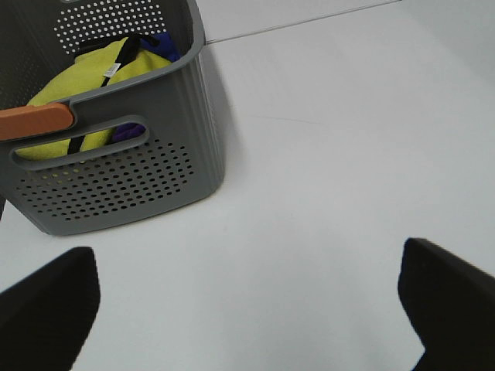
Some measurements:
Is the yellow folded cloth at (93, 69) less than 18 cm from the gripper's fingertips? nope
